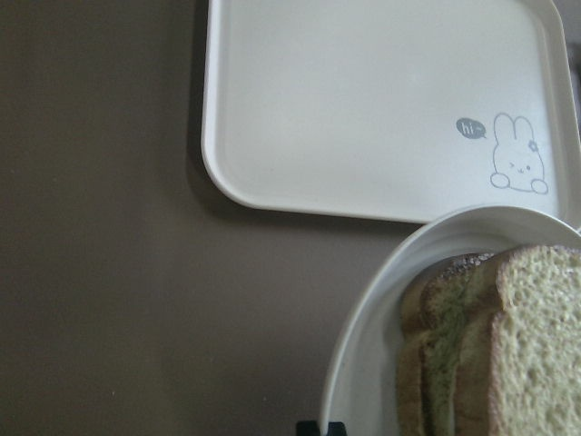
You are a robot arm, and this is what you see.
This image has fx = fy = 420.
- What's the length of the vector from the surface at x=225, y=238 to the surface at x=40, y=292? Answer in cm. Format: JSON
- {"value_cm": 9.2}
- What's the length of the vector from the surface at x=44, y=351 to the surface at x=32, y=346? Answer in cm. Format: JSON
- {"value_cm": 0.5}
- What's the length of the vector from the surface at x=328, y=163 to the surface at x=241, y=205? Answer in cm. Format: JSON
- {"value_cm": 6.3}
